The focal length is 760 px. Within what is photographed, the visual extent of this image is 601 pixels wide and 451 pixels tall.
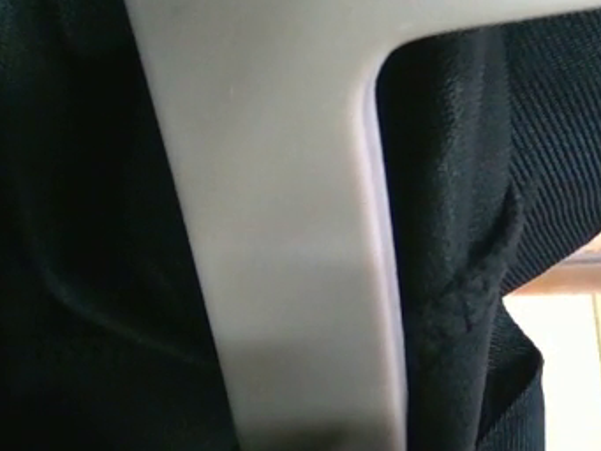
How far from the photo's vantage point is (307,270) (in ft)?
0.234

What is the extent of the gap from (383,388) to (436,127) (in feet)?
0.087

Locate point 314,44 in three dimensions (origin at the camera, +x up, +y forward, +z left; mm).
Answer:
(15, 66, -1)

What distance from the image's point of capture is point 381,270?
0.232 ft

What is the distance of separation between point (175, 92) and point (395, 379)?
34mm

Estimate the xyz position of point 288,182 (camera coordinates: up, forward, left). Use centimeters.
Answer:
(0.4, 6.9, 0.1)

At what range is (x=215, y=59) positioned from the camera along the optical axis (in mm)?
68

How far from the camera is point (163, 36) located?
6.9cm

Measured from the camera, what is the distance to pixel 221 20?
0.223ft

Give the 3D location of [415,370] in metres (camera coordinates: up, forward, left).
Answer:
(-0.015, 0.078, -0.012)

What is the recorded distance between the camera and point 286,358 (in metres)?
0.074

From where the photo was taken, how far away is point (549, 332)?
47.0 cm

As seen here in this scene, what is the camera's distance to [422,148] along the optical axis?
0.077m

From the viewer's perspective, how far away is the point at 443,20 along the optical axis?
0.064 metres
